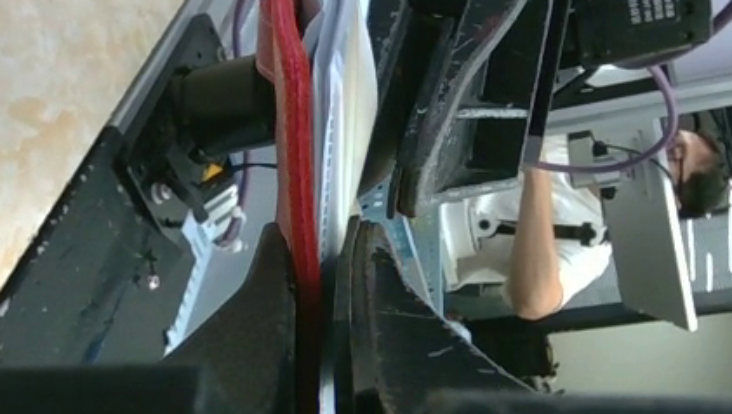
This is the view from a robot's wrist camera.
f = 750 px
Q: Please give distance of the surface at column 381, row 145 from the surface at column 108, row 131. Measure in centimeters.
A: Roughly 25.8 cm.
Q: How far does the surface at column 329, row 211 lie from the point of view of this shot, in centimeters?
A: Roughly 11.9 cm.
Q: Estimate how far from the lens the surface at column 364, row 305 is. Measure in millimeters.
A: Roughly 106 mm.
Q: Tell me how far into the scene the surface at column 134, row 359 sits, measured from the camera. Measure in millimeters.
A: Roughly 84 mm.
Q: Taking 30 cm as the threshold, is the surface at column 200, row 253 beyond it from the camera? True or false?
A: True.
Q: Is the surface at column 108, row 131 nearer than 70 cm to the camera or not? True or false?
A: True.
